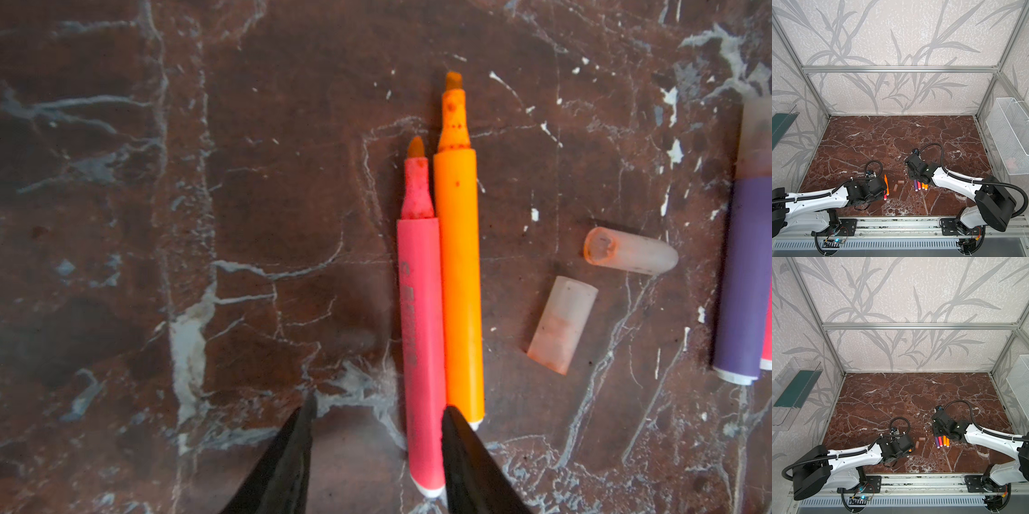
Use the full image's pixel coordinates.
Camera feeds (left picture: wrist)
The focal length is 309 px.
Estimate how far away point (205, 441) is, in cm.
10.6
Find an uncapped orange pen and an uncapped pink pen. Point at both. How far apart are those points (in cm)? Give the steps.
Uncapped orange pen: at (461, 280), depth ≈ 11.0 cm
Uncapped pink pen: at (422, 347), depth ≈ 10.9 cm
Gap in the image plane ≈ 2.6 cm
Depth gap = 11.0 - 10.9 = 0.1 cm
Straight-line distance = √(gap in the image plane² + depth gap²) = √(2.6² + 0.1²) = 2.6 cm
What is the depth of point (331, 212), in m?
0.110
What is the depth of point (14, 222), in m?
0.088
